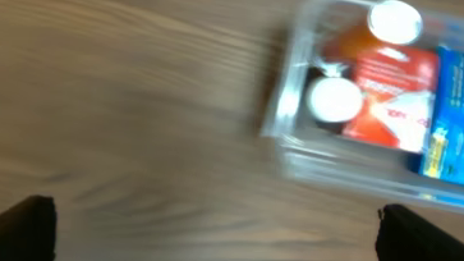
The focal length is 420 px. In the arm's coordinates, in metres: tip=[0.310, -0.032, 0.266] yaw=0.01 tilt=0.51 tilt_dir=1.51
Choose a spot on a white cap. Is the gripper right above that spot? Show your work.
White cap: at (334, 92)
Where the gripper would land: (201, 124)
Offset right in the image ~ 0.083 m
Offset up in the image ~ 0.030 m
Image right, in the arm's axes = (cos(yaw), sin(yaw)) = (cos(0.01), sin(0.01)) = (1.000, 0.010)
Image up, in the arm's axes = (-sin(yaw), cos(yaw)) = (-0.010, 1.000)
Move = offset right * image right + offset up * image up = 0.083 * (1.000, 0.010) + 0.030 * (-0.010, 1.000) = (0.083, 0.031) m
New position = tip + move = (0.310, -0.032) + (0.083, 0.031) = (0.393, -0.001) m
Length of the move = sqrt(0.083**2 + 0.031**2) = 0.089 m
Lined up (within 0.02 m)? 0.089 >= 0.02, so no
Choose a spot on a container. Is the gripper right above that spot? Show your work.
Container: at (322, 159)
Where the gripper would land: (201, 124)
Offset right in the image ~ 0.111 m
Offset up in the image ~ -0.030 m
Image right, in the arm's axes = (cos(yaw), sin(yaw)) = (cos(0.01), sin(0.01)) = (1.000, 0.010)
Image up, in the arm's axes = (-sin(yaw), cos(yaw)) = (-0.010, 1.000)
Move = offset right * image right + offset up * image up = 0.111 * (1.000, 0.010) + (-0.030) * (-0.010, 1.000) = (0.111, -0.029) m
New position = tip + move = (0.310, -0.032) + (0.111, -0.029) = (0.421, -0.061) m
Length of the move = sqrt(0.111**2 + (-0.029)**2) = 0.115 m
Lined up (within 0.02 m)? 0.115 >= 0.02, so no
